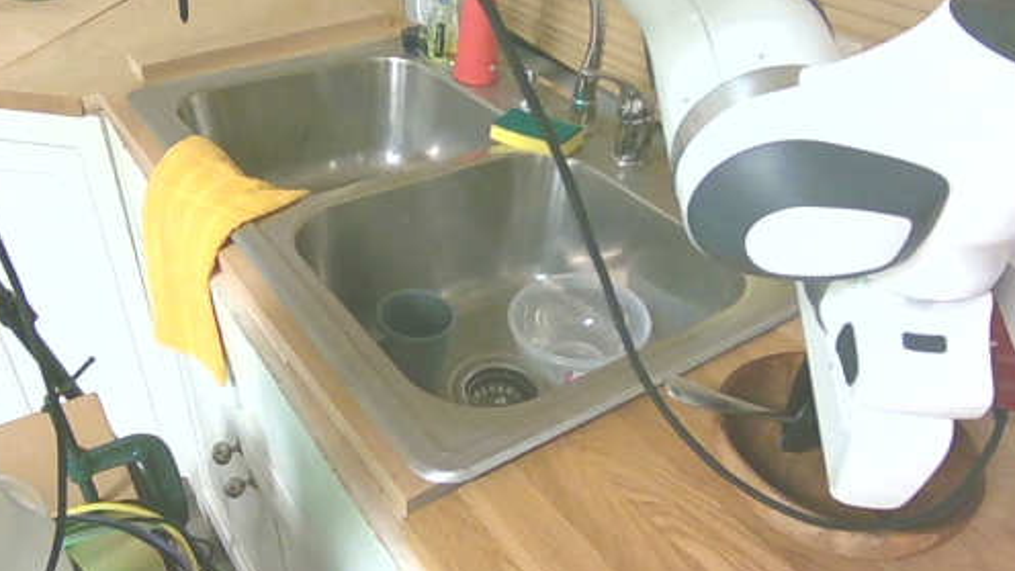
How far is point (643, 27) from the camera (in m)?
0.438
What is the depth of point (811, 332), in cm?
52.4
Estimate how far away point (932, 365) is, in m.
0.402
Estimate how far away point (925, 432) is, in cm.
41.3
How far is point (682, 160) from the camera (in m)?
0.389
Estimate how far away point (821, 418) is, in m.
0.488
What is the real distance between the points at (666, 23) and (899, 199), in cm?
15.3
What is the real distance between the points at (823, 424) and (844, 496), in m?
0.049
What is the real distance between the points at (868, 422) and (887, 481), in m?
0.042
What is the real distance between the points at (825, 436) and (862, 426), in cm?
6.3
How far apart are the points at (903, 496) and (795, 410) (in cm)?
12.7
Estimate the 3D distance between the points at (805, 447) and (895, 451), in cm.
16.3
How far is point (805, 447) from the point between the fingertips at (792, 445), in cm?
1.7
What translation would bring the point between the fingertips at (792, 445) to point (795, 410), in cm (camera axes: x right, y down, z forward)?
-1.2, -3.0, -3.0
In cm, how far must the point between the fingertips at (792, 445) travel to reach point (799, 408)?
5.3
